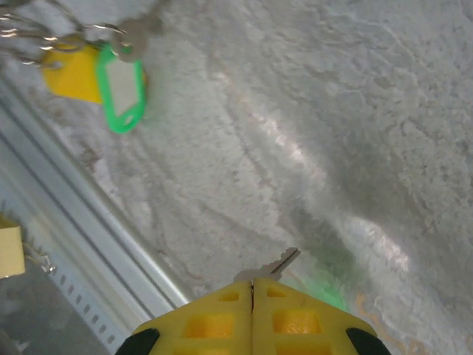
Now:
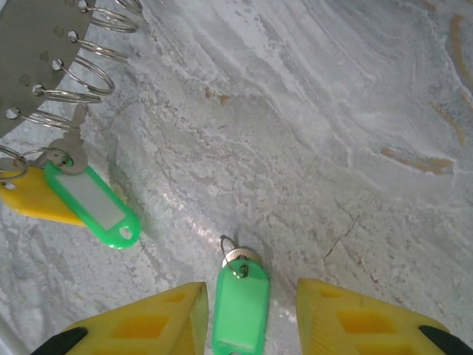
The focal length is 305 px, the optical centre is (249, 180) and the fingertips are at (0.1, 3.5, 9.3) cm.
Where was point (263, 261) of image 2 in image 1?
[387, 174]
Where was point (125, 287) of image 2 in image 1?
[227, 190]
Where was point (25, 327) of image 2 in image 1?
[137, 216]
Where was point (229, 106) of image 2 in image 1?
out of view
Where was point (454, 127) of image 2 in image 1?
out of view
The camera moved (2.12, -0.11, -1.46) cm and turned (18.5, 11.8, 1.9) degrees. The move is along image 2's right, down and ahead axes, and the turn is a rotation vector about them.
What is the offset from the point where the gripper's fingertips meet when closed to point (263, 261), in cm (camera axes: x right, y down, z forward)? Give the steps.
Match in image 1: (387, 174)
Lens distortion: small
With the camera's turn undone = (387, 174) rotated by (-18.5, -11.8, -1.9) degrees = (322, 269)
Disparity in x = 322 - 263 = 59 px
Pixels from centre = 322 - 249 = 73 px
Depth = (focal length * move right - pixels from centre * move ahead) / disparity = (305 * 2.12 - 73 * (-1.46)) / 59 = (646.6 - (-106.58)) / 59 = 753.18 / 59 = 12.8 cm
Right of the camera = (x - centre x) * depth / focal length = (263 - 249) * 12.8 / 305 = 0.6 cm
Down from the camera = (y - centre y) * depth / focal length = (261 - 180) * 12.8 / 305 = 3.4 cm
From the fingertips = (right, down, depth) - fingertips = (0.6, 3.4, 12.8) - (0.1, 3.5, 9.3) = (0.5, -0.1, 3.5) cm
Is that point where the fingertips would close? no
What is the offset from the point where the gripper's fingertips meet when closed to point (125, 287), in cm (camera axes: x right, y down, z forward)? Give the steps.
Match in image 1: (227, 190)
Lens distortion: small
With the camera's turn undone = (227, 190) rotated by (-18.5, -11.8, -1.9) degrees = (160, 298)
Disparity in x = 160 - 125 = 35 px
Pixels from centre = 160 - 249 = -89 px
Depth = (focal length * move right - pixels from centre * move ahead) / disparity = (305 * 2.12 - (-89) * (-1.46)) / 35 = (646.6 - 129.94) / 35 = 516.66 / 35 = 14.8 cm
Right of the camera = (x - centre x) * depth / focal length = (125 - 249) * 14.8 / 305 = -6.0 cm
Down from the camera = (y - centre y) * depth / focal length = (287 - 180) * 14.8 / 305 = 5.2 cm
From the fingertips = (right, down, depth) - fingertips = (-6.0, 5.2, 14.8) - (0.1, 3.5, 9.3) = (-6.1, 1.7, 5.5) cm
Is that point where the fingertips would close? no
